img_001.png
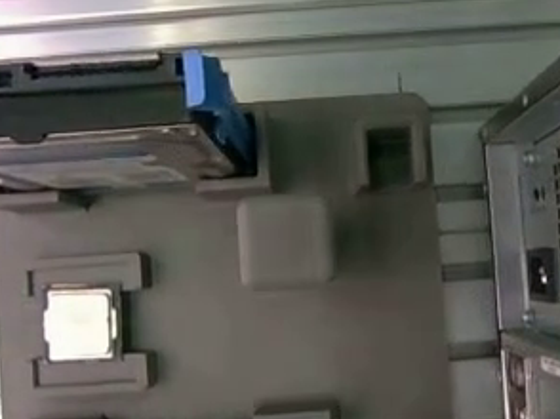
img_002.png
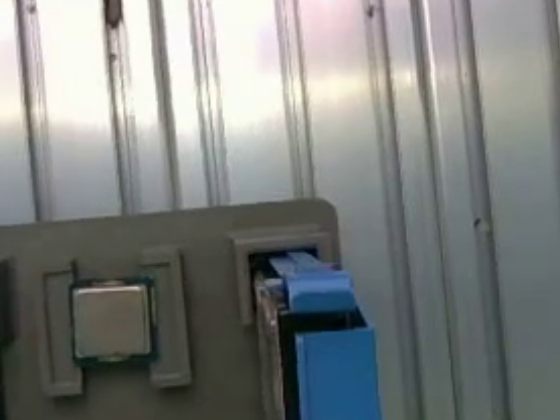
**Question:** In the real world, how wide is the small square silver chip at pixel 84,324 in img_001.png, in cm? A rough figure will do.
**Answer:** approx. 4 centimeters

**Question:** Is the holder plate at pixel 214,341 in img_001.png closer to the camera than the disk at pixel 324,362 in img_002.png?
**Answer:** nope

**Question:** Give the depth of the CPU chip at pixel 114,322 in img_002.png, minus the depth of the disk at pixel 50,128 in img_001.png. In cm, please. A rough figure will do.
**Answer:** 12 centimeters

